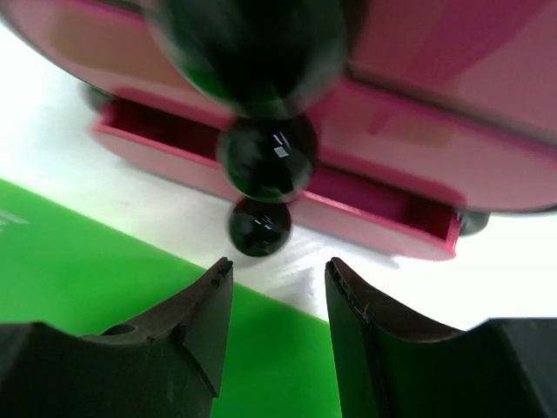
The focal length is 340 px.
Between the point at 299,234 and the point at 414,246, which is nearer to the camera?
the point at 414,246

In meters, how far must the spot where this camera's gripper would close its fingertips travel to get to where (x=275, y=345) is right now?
0.055

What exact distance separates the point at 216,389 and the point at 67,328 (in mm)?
112

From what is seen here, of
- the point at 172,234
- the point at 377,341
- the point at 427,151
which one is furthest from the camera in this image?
the point at 172,234

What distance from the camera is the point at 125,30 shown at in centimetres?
9.3

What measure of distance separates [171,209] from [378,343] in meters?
0.151

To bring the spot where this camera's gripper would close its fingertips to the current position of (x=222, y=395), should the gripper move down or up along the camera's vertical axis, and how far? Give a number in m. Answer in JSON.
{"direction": "down", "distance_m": 0.070}

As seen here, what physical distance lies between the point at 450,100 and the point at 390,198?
0.292ft

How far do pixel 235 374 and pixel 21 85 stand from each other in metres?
0.212

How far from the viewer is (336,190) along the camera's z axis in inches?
6.39

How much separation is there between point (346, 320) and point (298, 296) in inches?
3.39

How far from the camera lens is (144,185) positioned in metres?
0.195

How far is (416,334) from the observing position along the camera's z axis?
0.222 feet

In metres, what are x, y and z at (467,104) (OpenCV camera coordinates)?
(0.042, -0.024, 0.078)

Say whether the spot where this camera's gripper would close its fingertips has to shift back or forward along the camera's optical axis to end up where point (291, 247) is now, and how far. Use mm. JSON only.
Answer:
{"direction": "forward", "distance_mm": 42}

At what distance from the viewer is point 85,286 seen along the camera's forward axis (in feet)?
0.586

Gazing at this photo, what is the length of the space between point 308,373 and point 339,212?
9.0 cm

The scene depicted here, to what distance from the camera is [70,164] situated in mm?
196

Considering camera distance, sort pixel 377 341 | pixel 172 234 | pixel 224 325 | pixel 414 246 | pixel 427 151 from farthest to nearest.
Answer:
pixel 172 234 > pixel 414 246 > pixel 224 325 > pixel 427 151 > pixel 377 341

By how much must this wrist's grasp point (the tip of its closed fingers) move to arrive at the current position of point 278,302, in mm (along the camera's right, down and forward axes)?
(-1, 25, 34)

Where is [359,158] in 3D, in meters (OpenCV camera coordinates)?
(0.026, -0.018, 0.117)

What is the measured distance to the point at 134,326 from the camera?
3.02 inches

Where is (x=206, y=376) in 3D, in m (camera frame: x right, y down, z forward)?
(-0.021, 0.045, 0.094)

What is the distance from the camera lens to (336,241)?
19.2 centimetres

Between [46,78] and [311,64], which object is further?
[46,78]

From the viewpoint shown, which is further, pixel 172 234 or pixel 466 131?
pixel 172 234

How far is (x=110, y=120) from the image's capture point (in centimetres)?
14.3
